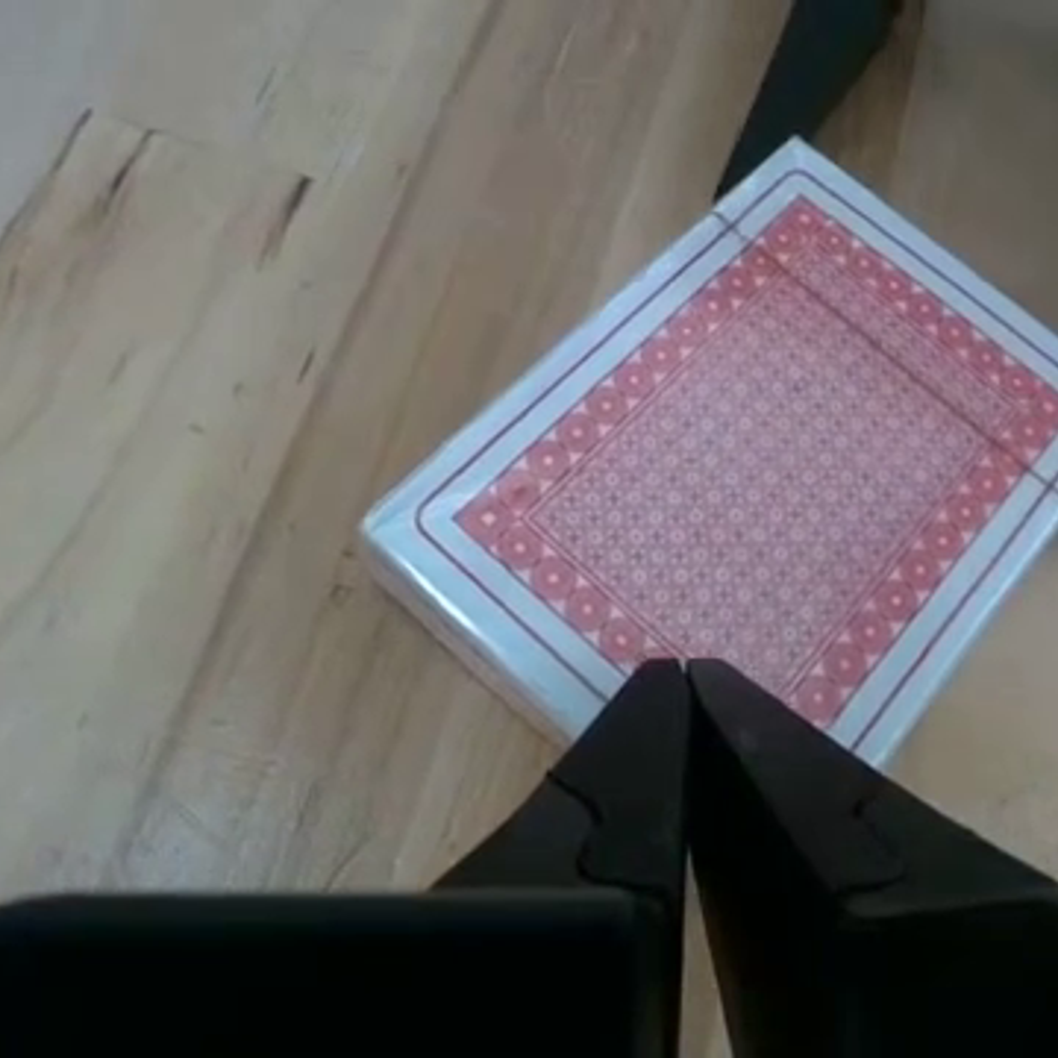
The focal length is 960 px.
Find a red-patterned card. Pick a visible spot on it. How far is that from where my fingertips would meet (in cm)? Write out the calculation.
Where the fingertips would meet: at (694, 704), depth ≈ 11.0 cm
Red-patterned card: at (765, 483), depth ≈ 12.4 cm
Forward = object depth - fingertip depth = 12.4 - 11.0 = 1.4 cm
Right of the fingertips ≈ 1.1 cm
Down from the fingertips ≈ -2.6 cm
Distance = √(forward² + right² + down²) = √(1.4² + 1.1² + (-2.6)²) = 3.2 cm
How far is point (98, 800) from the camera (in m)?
0.118
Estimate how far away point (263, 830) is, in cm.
12.0
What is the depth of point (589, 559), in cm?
11.7
